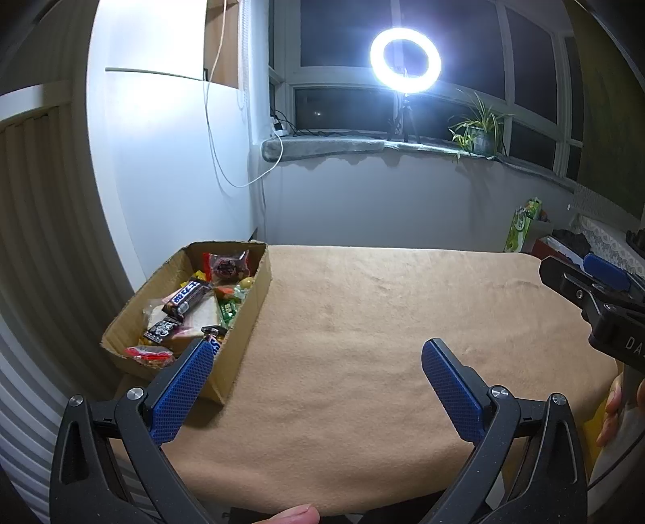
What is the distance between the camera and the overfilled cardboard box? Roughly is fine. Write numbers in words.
twenty-nine centimetres

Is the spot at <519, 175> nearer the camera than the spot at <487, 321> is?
no

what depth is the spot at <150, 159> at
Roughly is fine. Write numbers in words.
thirty-one centimetres

